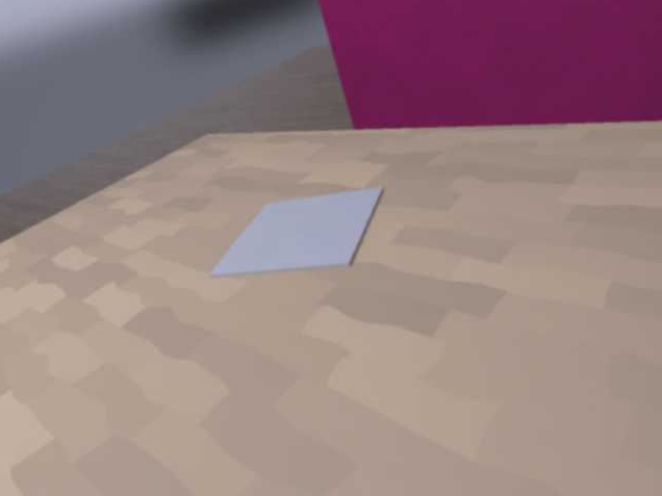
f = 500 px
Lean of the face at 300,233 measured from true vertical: 90°
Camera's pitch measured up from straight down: 62°
